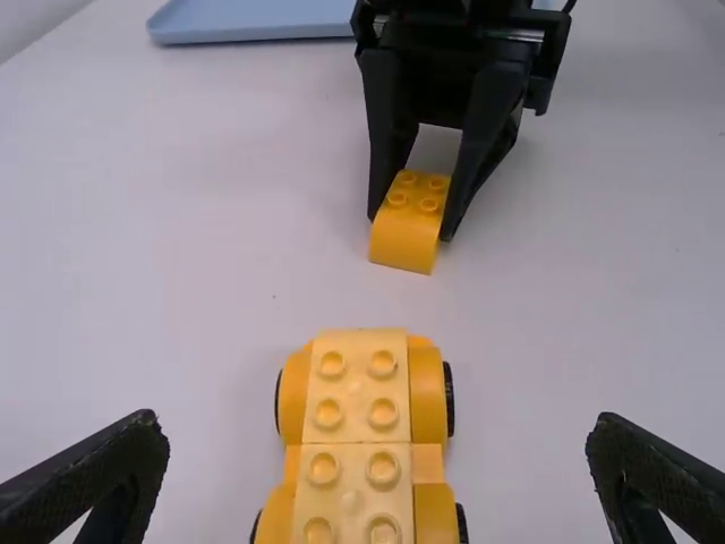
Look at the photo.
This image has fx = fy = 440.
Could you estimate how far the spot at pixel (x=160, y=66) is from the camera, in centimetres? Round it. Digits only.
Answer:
40
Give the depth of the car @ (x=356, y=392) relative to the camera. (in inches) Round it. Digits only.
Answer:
5
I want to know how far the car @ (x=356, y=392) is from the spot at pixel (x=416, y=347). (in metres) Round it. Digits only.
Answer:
0.03
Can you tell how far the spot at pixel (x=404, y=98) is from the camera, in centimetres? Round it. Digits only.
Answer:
23
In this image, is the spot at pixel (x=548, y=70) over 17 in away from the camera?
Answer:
nope
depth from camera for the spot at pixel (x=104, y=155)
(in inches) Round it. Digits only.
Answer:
12
